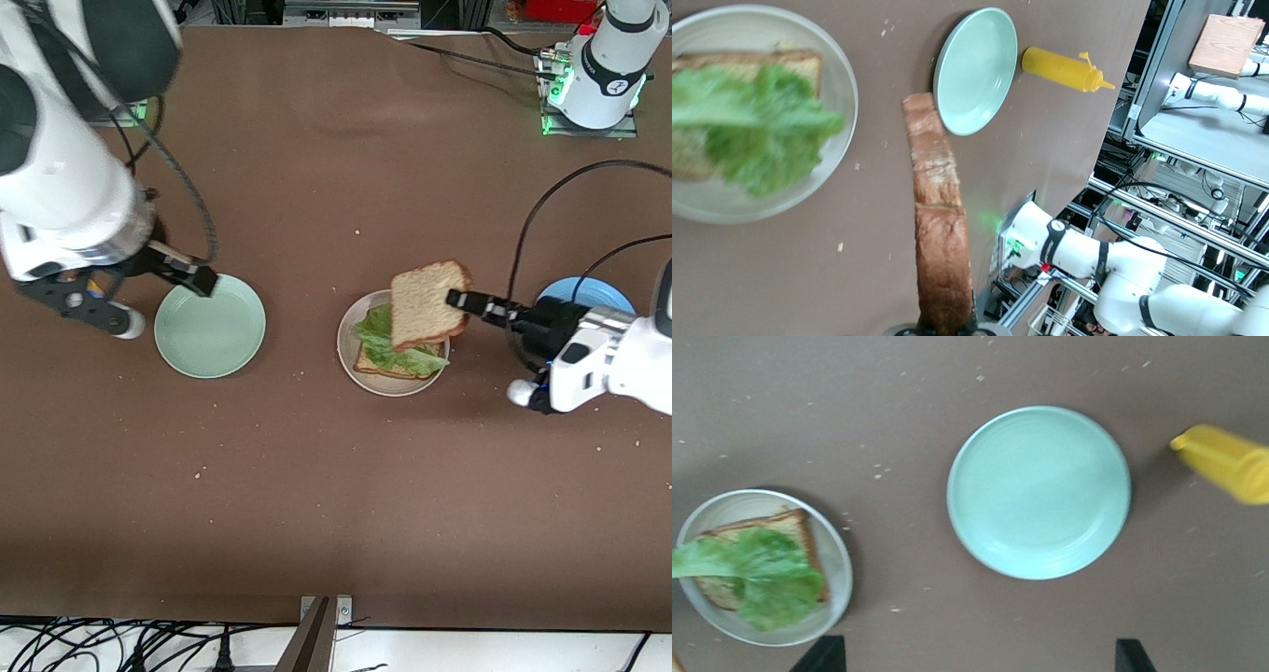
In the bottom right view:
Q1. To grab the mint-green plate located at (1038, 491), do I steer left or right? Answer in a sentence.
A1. In this image, the mint-green plate located at (1038, 491) sits on the gripper's right.

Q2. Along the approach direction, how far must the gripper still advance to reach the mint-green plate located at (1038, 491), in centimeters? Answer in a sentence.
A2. The gripper's remaining advance to be level with the mint-green plate located at (1038, 491) is 37 cm.

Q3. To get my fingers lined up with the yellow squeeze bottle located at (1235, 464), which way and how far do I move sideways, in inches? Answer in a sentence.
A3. Lining my fingers up with the yellow squeeze bottle located at (1235, 464) takes a sideways move of 8 in right.

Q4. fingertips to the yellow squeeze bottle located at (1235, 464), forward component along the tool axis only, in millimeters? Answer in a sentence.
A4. Only counting the approach direction, the yellow squeeze bottle located at (1235, 464) is forward of the fingertip plane by 240 mm.

